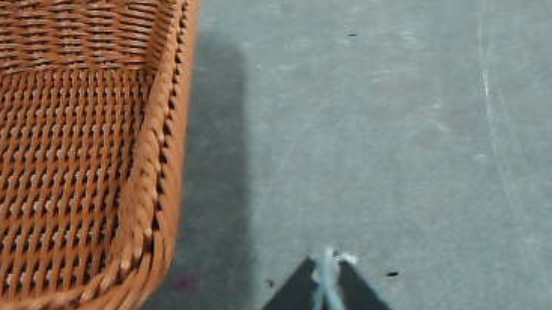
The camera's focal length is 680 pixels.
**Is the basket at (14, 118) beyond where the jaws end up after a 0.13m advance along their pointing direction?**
Yes.

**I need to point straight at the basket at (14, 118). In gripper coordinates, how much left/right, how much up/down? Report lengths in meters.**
left: 0.173, down: 0.050

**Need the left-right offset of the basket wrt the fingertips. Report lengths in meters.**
left: 0.173

